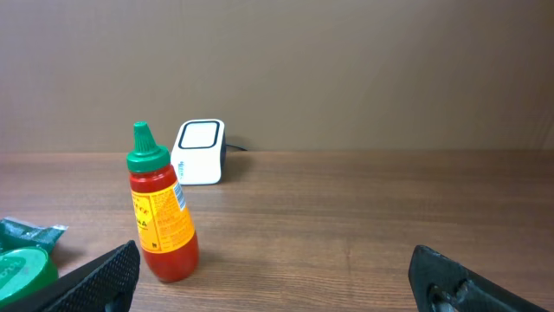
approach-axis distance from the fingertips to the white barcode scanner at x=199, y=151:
39.1 cm.
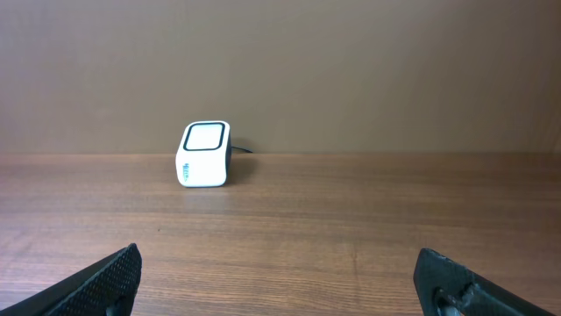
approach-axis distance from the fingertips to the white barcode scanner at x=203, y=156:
38.5 cm.
